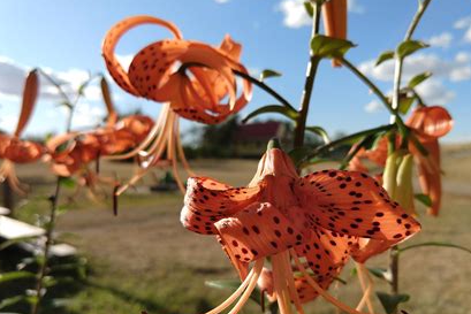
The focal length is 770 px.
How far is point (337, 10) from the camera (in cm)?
42.6
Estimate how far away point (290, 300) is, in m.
0.368
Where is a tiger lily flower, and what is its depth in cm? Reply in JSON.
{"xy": [176, 87], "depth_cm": 47.2}
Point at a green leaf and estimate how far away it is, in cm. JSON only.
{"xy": [437, 245], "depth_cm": 50.2}
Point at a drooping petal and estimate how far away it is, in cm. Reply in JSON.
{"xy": [354, 206], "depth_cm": 34.2}
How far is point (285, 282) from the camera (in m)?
0.364
